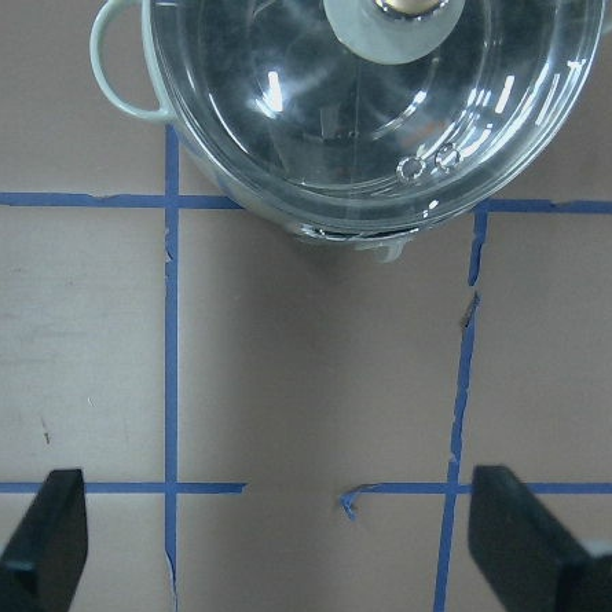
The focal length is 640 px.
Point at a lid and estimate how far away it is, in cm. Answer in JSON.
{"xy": [358, 145], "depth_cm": 43.7}
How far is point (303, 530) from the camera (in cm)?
54.9
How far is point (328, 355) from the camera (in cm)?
51.5
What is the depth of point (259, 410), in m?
0.524
